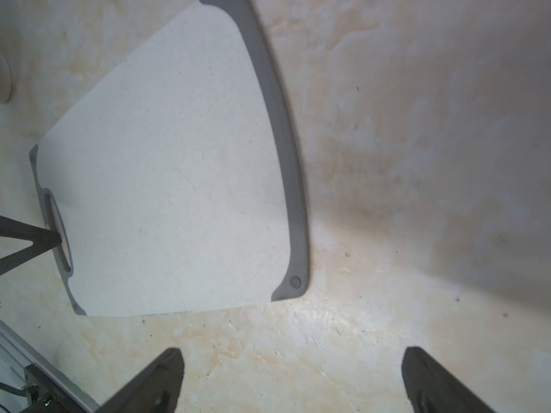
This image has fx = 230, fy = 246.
Question: How far does pixel column 398, row 313 sit from pixel column 134, row 243?
[A] 5 in
[B] 9 in
Answer: [B] 9 in

Question: Can you tell how far pixel column 134, row 243 is from the camera?
[A] 6 in
[B] 3 in
[C] 9 in
[D] 16 in
Answer: [C] 9 in

Question: Estimate the distance from the camera to pixel column 267, row 291.
[A] 7 in
[B] 4 in
Answer: [A] 7 in

Question: So how far is pixel column 123, row 269 from pixel column 267, row 291?
[A] 15 in
[B] 7 in
[C] 3 in
Answer: [B] 7 in

Question: What is the depth value of pixel column 361, row 55? A rough figure will do.
Answer: 5 in

Question: please estimate depth for pixel column 418, row 103
[A] 8 in
[B] 4 in
[C] 2 in
[D] 1 in
Answer: [B] 4 in

Question: What margin of depth does pixel column 123, row 269 have over pixel column 398, row 313?
[A] 5 in
[B] 8 in
Answer: [A] 5 in

Question: What is the direct line distance between pixel column 264, row 226 and pixel column 361, row 55?
[A] 2 in
[B] 3 in
[C] 1 in
[D] 4 in
Answer: [D] 4 in

